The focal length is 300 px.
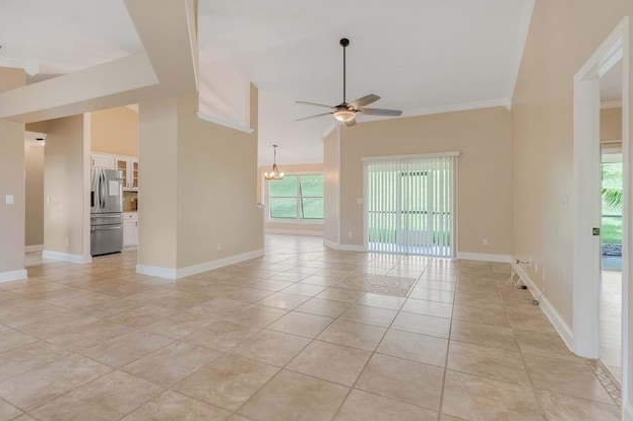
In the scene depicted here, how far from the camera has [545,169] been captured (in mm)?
3180

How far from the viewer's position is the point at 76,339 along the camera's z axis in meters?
2.55

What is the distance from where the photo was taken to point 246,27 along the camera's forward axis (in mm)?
4144

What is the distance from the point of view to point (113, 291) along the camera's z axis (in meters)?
3.91

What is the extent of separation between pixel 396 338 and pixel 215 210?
12.6 feet

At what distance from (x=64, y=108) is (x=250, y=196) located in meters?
3.16

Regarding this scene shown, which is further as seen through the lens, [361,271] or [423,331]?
[361,271]

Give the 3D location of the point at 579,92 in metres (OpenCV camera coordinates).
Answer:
(2.01, -0.90, 2.28)

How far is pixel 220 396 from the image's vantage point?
5.96ft

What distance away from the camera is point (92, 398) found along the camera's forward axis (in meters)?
1.79

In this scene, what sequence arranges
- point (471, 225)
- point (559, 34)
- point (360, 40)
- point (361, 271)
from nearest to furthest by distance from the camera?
1. point (559, 34)
2. point (360, 40)
3. point (361, 271)
4. point (471, 225)

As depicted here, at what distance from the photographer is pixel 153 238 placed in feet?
15.5

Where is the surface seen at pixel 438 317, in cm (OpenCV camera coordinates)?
(125, 109, 308)

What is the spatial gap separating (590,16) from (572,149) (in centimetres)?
92

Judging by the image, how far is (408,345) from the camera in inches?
97.1

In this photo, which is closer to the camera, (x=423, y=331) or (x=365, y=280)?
(x=423, y=331)

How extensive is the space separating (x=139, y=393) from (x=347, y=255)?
17.0 feet

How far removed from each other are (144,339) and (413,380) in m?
2.18

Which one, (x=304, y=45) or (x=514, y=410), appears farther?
(x=304, y=45)

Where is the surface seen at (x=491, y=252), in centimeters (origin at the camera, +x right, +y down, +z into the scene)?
(349, 83, 598)

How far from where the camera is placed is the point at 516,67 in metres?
4.78

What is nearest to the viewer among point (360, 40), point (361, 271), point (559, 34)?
point (559, 34)

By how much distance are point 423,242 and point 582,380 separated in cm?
463
